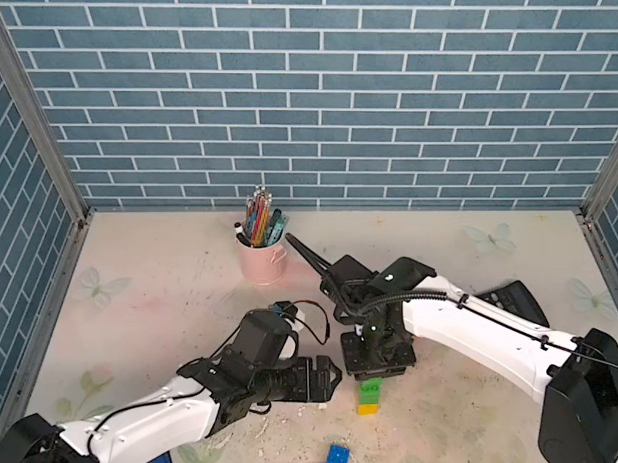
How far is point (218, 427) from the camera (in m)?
0.638
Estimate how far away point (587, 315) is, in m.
1.067
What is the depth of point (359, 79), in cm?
101.3
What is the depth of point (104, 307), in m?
1.062
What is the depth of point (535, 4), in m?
0.914
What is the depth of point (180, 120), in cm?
108.8
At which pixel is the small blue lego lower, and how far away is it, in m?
(338, 458), 0.838 m
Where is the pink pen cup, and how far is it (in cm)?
(263, 265), 105.5 cm
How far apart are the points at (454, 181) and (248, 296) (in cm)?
53.2
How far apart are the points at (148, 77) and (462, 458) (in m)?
0.878
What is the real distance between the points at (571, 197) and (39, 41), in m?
1.153
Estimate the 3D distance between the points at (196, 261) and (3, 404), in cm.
43.8
